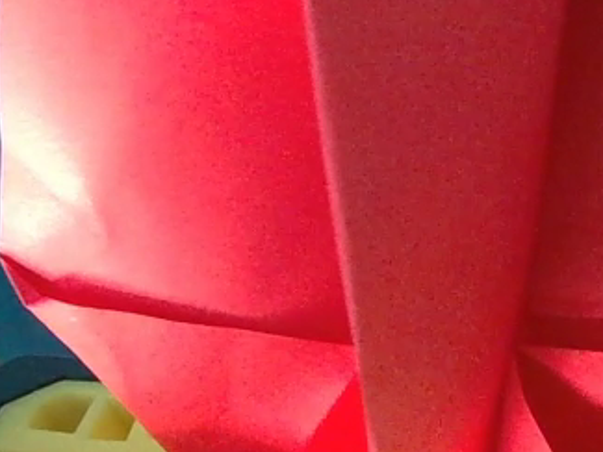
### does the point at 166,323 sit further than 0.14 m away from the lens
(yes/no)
No

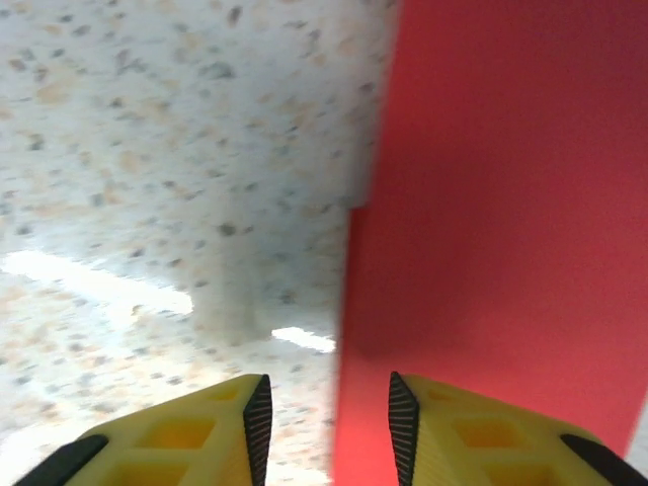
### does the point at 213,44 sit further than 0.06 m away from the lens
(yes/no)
Yes

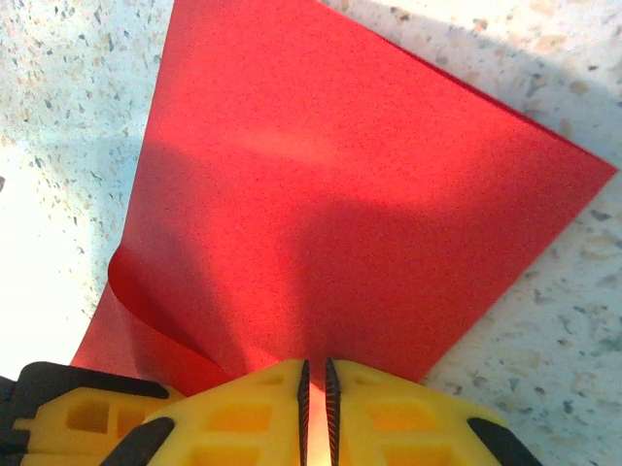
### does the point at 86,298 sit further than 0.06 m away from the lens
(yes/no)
Yes

